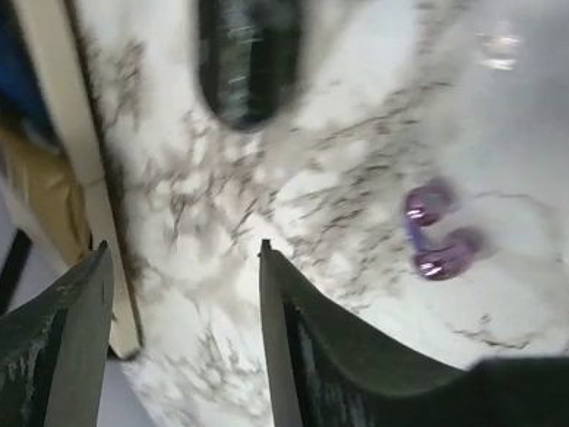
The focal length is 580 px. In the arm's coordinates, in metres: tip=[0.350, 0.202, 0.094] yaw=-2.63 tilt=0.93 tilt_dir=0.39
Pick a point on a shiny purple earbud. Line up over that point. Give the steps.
Shiny purple earbud: at (446, 259)
Spot straight below the gripper: (397, 140)
Gap right in the picture ≈ 0.033 m
Gap up in the picture ≈ -0.023 m
Picture right, in the arm's axes = (cos(yaw), sin(yaw)) = (cos(-2.63), sin(-2.63)) = (-0.872, -0.490)
Picture up, in the arm's axes = (-sin(yaw), cos(yaw)) = (0.490, -0.872)
Move = gap right × picture right + gap up × picture up = 0.033 × (-0.872, -0.490) + (-0.023) × (0.490, -0.872) = (-0.040, 0.004) m
New position = tip + move = (0.350, 0.202) + (-0.040, 0.004) = (0.310, 0.206) m
Distance to move = √((-0.040)² + 0.004²) = 0.040 m
Lined up to begin with (within 0.02 m)? 0.040 ≥ 0.02, so no
